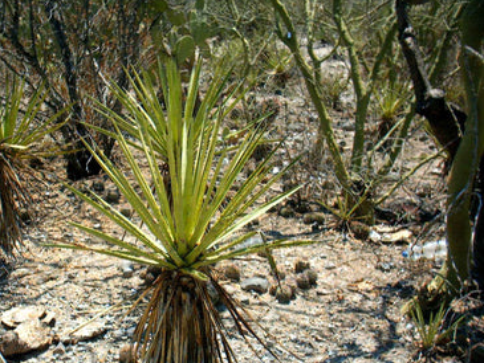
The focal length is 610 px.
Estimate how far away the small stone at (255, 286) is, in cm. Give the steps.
Endpoints: (240, 282), (269, 287)
Physical size ≈ 20.1 cm
Size in the image = √((269 − 240)² + (287 − 282)²) = 29 px
Distance = focal length × physical size ÷ size in the image = 610 × 20.1 ÷ 29 = 422.8 cm
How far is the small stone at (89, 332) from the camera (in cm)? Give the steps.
Endpoints: (67, 337), (107, 328)
Physical size ≈ 24.3 cm
Size in the image = √((107 − 67)² + (337 − 328)²) = 41 px
Distance = focal length × physical size ÷ size in the image = 610 × 24.3 ÷ 41 = 361.5 cm
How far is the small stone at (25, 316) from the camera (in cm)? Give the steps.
Endpoints: (0, 322), (45, 309)
Physical size ≈ 28.9 cm
Size in the image = √((45 − 0)² + (322 − 309)²) = 47 px
Distance = focal length × physical size ÷ size in the image = 610 × 28.9 ÷ 47 = 375.1 cm
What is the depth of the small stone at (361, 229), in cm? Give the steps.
Endpoints: (349, 229), (370, 229)
Physical size ≈ 16.9 cm
Size in the image = 370 − 349 = 21 px
Distance = focal length × physical size ÷ size in the image = 610 × 16.9 ÷ 21 = 490.9 cm
